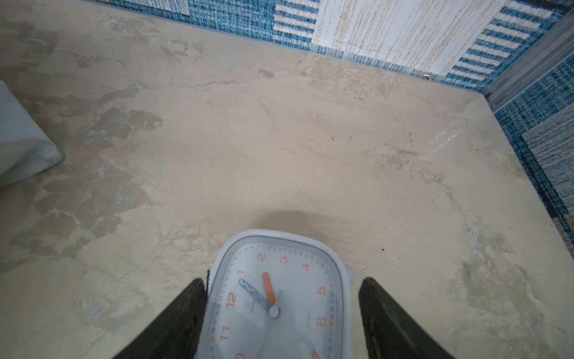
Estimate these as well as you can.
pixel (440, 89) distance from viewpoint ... 33.7 centimetres
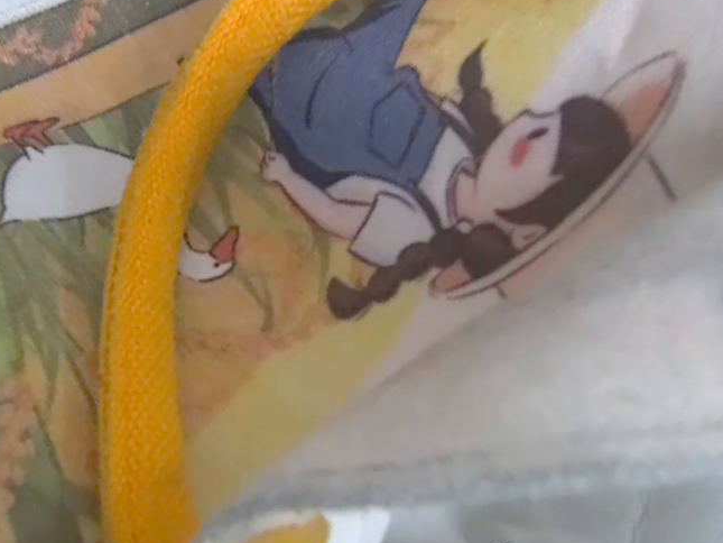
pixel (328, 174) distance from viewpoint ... 13.9 centimetres
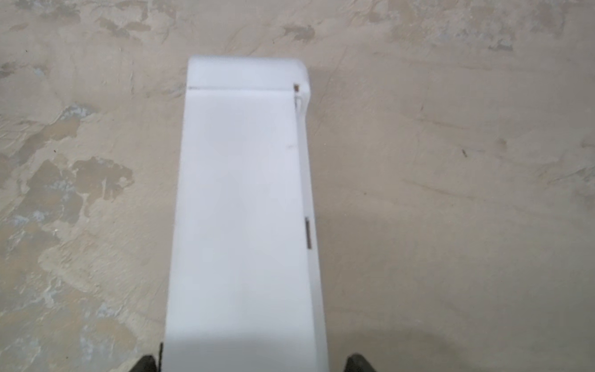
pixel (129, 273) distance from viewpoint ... 13.9 centimetres
